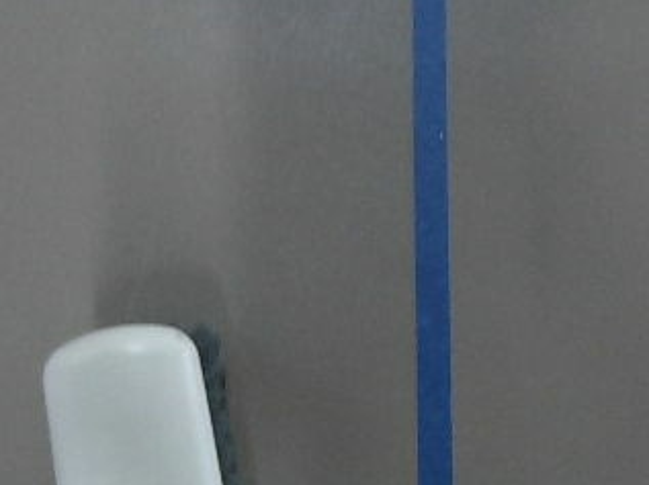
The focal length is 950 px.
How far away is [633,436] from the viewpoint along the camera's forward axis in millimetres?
269

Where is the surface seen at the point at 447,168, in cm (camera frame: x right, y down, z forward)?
(3.6, -2.2, 27.9)

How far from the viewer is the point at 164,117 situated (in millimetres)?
284

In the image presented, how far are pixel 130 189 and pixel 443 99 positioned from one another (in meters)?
0.096

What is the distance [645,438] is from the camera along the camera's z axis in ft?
0.883

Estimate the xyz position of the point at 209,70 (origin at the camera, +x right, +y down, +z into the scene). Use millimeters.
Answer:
(-34, -51, 285)

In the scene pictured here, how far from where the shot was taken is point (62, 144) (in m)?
0.284

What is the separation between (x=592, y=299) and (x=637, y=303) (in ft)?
0.043

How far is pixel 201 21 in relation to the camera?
287 mm

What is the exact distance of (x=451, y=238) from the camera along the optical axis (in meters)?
0.277

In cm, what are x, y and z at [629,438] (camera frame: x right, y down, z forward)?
(8.8, 5.7, 26.9)

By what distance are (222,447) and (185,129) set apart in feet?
0.309

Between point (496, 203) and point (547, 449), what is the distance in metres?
0.073

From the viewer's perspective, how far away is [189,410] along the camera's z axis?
220 millimetres

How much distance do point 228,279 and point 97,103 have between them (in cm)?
6.6

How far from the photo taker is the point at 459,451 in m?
0.270

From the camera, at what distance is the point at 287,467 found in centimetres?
27.1

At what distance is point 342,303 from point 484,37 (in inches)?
3.52
